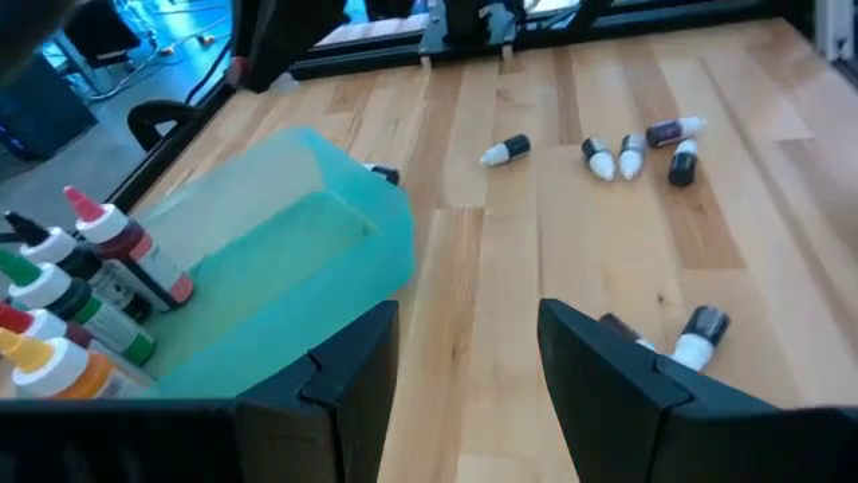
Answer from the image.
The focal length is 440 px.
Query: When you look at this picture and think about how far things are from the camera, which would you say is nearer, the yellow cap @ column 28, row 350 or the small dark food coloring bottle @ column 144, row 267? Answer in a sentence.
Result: Of the two, the yellow cap @ column 28, row 350 and the small dark food coloring bottle @ column 144, row 267, the one nearest the camera is the yellow cap.
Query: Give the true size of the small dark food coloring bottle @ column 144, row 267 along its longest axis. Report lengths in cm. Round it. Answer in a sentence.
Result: The longest side of the small dark food coloring bottle @ column 144, row 267 is approximately 12 centimetres.
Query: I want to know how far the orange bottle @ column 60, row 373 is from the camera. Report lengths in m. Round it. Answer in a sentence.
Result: Looking through the camera, the orange bottle @ column 60, row 373 is about 0.22 metres away.
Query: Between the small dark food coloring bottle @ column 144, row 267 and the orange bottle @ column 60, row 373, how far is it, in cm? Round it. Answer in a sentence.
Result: The distance from the orange bottle @ column 60, row 373 to the small dark food coloring bottle @ column 144, row 267 is 12 centimetres.
